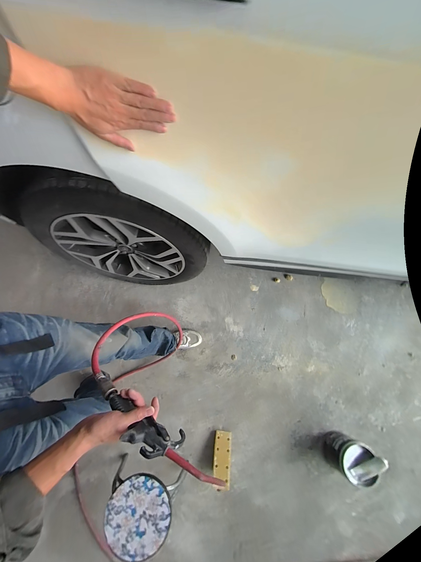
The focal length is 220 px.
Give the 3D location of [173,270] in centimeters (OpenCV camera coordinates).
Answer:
(-17.7, -5.3, 104.5)

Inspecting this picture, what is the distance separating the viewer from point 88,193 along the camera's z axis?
2.065ft

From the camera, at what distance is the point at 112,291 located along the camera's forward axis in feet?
4.163

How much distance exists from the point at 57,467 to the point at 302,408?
1008 mm

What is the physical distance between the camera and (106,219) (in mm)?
721

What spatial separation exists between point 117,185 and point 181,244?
0.327 meters

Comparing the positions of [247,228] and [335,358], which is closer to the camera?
[247,228]

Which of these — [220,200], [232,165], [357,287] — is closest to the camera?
[232,165]

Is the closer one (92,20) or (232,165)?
(92,20)

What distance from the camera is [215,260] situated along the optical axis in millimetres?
1320

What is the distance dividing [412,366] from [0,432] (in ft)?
4.943

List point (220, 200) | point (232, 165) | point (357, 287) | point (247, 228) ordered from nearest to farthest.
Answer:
point (232, 165), point (220, 200), point (247, 228), point (357, 287)

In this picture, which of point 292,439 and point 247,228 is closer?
point 247,228

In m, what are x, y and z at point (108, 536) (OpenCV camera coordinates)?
(-0.340, 0.855, 0.723)

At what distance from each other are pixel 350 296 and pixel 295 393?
2.024ft

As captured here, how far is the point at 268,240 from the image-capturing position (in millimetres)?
678

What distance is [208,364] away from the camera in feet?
3.682

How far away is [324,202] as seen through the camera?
1.794 feet

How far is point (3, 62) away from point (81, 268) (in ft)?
3.975

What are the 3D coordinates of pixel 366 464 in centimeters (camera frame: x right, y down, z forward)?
(58.2, 68.4, 80.7)

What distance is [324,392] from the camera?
1.050m

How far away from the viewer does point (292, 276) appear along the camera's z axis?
1269 mm

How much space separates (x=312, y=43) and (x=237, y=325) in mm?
1064
